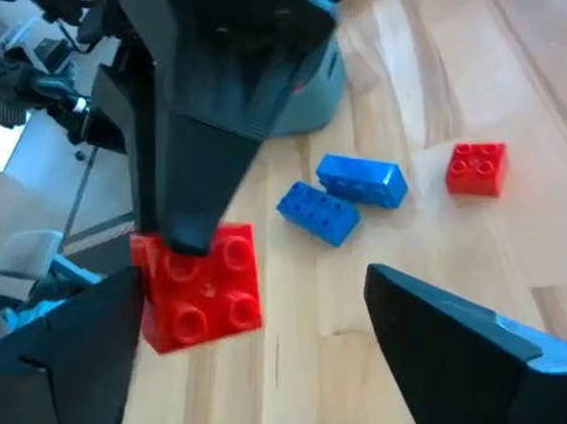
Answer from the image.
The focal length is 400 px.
Scrolling through this picture from its upper end, which of the blue block seen at [320, 213] or the red block seen at [202, 306] do you come across first?
Answer: The blue block.
If a cursor that belongs on the red block seen at [202, 306] sat on the blue block seen at [320, 213] instead, which way would it be off, left or right?
Answer: Right.
To increase the gap between the blue block seen at [320, 213] and the red block seen at [202, 306] by moving only the blue block seen at [320, 213], do I sweep it right or left in the image?
Answer: Right.
If this photo were flipped upside down, would the blue block seen at [320, 213] appear below the red block seen at [202, 306]?
Answer: Yes.
